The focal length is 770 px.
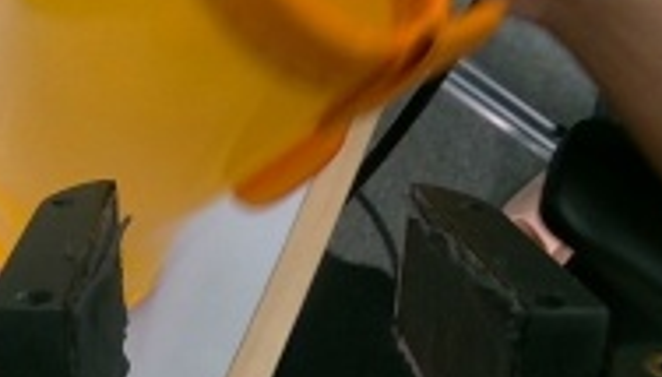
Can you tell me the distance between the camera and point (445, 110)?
1.371 meters

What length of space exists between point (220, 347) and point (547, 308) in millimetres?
224

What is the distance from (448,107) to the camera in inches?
54.42

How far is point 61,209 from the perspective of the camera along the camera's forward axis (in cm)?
9.9

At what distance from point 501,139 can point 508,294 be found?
1361 mm

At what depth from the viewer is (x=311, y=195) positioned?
1.135 feet

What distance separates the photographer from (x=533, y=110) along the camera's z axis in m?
1.483

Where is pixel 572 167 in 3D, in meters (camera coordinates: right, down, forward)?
(0.128, -0.010, 0.440)

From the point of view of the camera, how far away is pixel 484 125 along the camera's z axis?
1405mm

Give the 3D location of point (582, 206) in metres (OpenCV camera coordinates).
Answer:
(0.130, 0.011, 0.428)

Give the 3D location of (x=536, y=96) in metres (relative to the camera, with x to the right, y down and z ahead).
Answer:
(0.375, -0.166, 1.519)

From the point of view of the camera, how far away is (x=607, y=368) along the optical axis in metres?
0.081

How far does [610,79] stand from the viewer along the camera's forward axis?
40.3 centimetres

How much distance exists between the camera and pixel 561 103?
154.7cm
